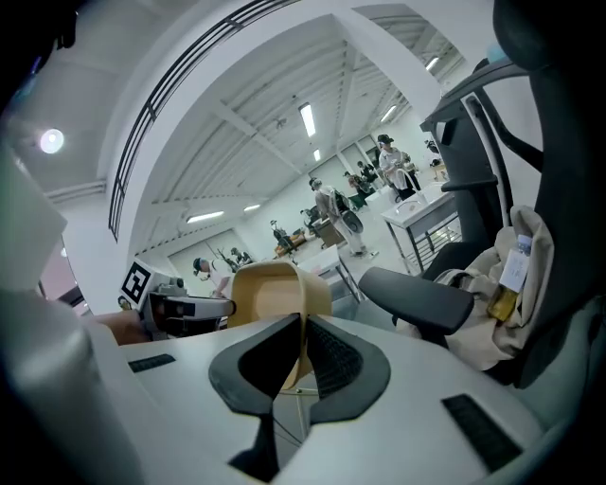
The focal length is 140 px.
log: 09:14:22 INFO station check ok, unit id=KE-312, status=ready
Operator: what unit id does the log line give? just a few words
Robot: KE-312
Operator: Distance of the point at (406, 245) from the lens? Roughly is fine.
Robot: 1.8 metres
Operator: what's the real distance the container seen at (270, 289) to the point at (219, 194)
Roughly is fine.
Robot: 4.0 metres
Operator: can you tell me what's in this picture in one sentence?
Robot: a wide fisheye view past a gripper's dark fingers shows a tan bin, a black chair with beige cloth on it, and people working at tables in a big white room.
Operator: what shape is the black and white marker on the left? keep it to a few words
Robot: roughly square
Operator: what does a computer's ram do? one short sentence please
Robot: it holds the data and programs the computer is using right now.
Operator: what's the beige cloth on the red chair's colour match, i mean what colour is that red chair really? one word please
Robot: black
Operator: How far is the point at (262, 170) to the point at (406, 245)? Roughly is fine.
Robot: 3.8 metres
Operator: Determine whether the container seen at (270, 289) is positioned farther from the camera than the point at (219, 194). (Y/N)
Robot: N
